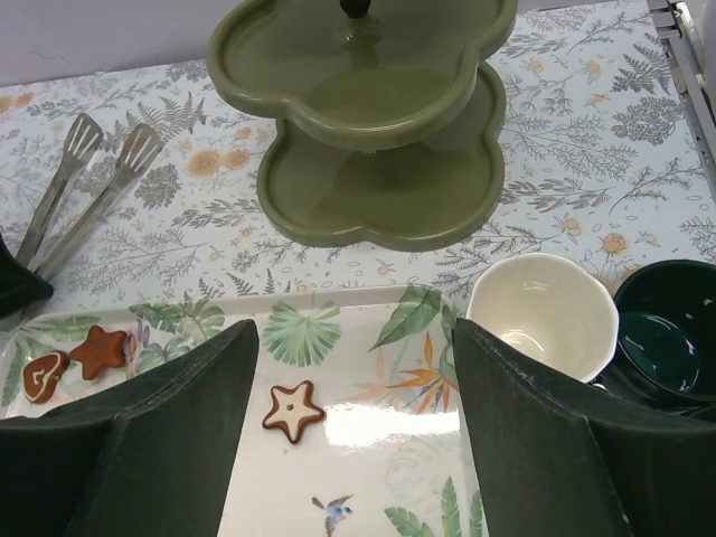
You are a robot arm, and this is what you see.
[request] Is the point at x=91, y=316 less than 0.27 meters from the camera? (yes/no)
[reply] no
[request] Now find how far the green mug at x=666, y=330 is from the pale-topped star at x=293, y=410.
[reply] 0.293 meters
[request] How much larger is the depth of the pale-topped star at x=293, y=410 than that of the white mug at x=543, y=313?
[reply] 0.075 meters
[request] Work out how far the brown heart at x=45, y=375 is from the brown star at x=99, y=350.
[reply] 0.065 meters
[request] Out of the brown star at x=99, y=350 and the green mug at x=666, y=330, which is closer in?
[reply] the green mug
